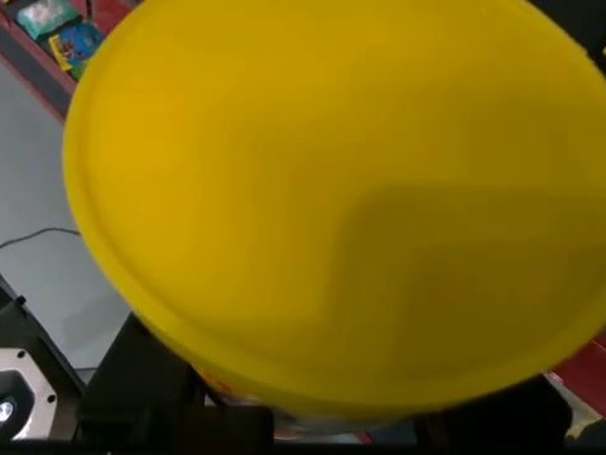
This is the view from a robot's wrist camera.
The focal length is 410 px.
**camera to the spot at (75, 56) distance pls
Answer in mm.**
953 millimetres

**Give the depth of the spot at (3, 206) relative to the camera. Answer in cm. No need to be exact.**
132 centimetres

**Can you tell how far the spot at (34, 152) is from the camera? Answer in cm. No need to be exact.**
144 centimetres

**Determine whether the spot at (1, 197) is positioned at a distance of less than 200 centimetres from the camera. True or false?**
True

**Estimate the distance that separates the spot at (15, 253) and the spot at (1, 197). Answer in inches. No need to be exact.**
9 inches

